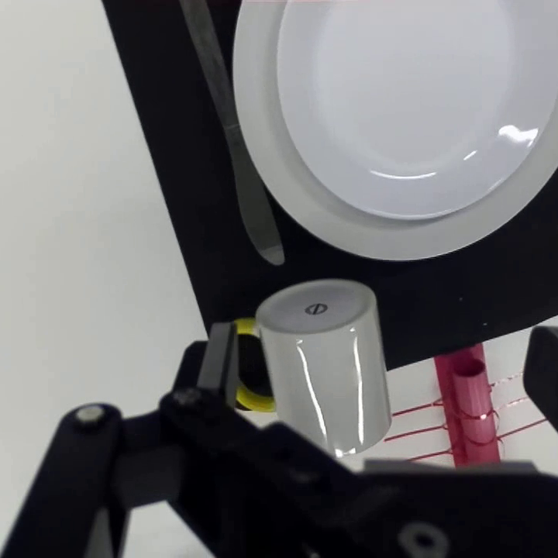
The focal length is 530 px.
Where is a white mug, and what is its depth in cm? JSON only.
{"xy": [316, 318], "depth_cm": 34.1}
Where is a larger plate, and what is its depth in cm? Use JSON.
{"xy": [378, 237], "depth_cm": 36.6}
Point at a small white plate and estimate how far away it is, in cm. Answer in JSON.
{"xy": [419, 78], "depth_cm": 34.6}
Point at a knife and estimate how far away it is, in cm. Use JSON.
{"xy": [250, 192], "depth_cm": 36.2}
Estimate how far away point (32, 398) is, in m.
0.38
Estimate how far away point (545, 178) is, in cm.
37.5
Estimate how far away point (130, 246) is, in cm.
36.0
